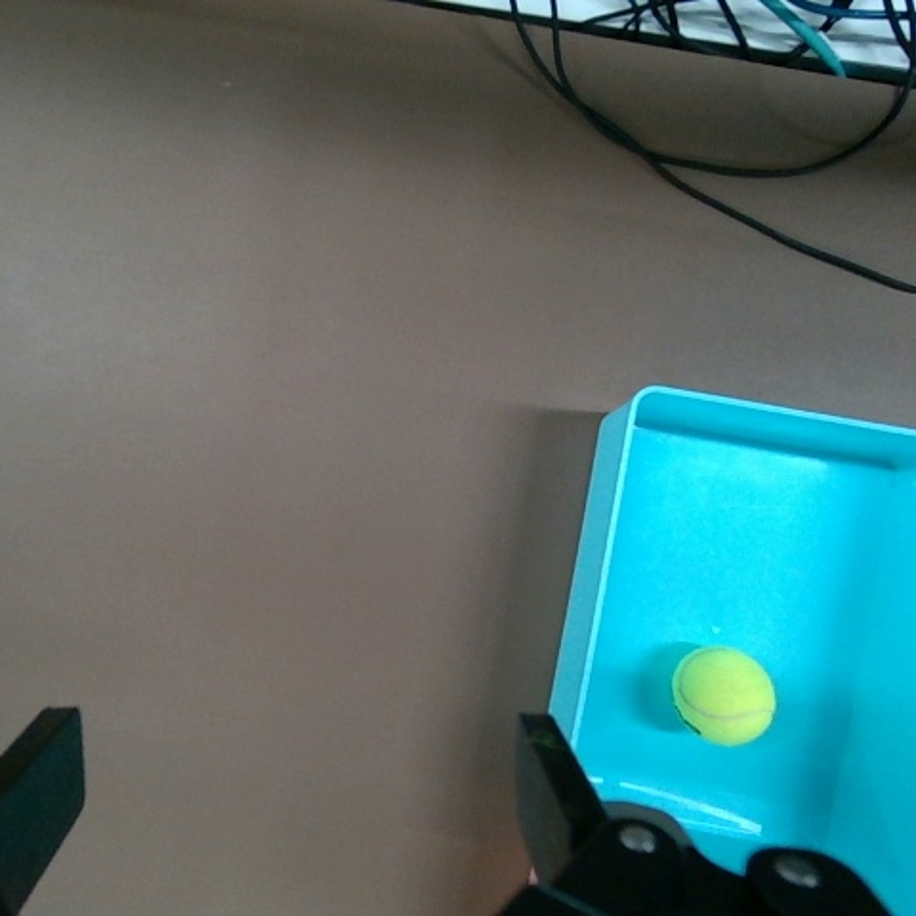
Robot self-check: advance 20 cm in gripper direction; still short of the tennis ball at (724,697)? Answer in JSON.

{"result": true}

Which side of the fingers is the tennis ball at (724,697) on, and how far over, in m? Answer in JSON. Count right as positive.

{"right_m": 0.258}

